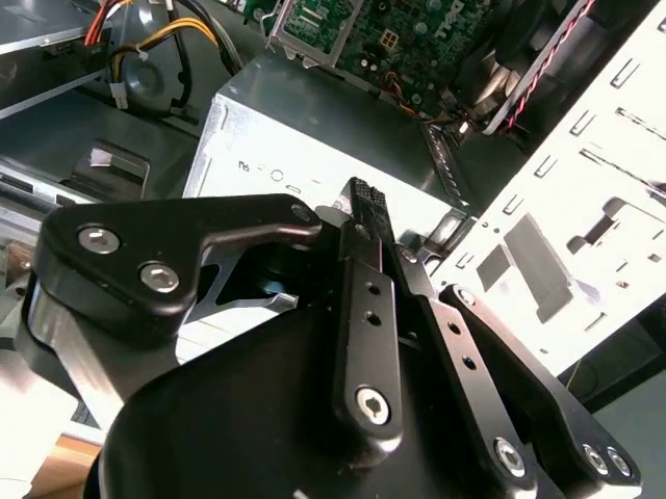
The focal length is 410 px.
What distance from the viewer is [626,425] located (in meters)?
1.746

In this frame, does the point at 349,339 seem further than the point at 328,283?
No

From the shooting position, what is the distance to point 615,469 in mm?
84

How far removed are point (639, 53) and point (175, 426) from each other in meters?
0.199

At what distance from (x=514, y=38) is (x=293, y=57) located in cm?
14.3

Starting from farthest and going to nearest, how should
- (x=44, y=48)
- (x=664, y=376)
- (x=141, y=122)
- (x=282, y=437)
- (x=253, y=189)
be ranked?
(x=664, y=376) → (x=141, y=122) → (x=44, y=48) → (x=253, y=189) → (x=282, y=437)

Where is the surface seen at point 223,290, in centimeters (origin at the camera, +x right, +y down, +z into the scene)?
(-2.8, 1.1, 10.5)

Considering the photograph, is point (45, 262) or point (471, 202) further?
point (471, 202)

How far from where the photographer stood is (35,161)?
26.4 cm

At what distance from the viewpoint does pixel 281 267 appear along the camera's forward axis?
0.114 metres

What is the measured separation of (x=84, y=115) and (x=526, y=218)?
372mm

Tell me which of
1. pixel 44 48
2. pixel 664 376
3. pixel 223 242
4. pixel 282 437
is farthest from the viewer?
pixel 664 376

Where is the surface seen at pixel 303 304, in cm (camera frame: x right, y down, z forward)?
(-0.8, 1.6, 11.6)

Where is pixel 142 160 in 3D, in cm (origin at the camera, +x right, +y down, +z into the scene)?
(-9.8, -4.5, 21.1)

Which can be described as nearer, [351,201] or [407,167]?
[351,201]

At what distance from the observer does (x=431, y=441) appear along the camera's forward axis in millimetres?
74

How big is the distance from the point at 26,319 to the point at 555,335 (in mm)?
522

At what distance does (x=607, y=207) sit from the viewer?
376 mm

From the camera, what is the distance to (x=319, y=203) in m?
0.217

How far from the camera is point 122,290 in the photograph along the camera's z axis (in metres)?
0.068

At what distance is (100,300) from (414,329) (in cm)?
7.0

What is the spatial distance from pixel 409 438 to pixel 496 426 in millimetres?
16

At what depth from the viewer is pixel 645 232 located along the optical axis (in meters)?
0.379
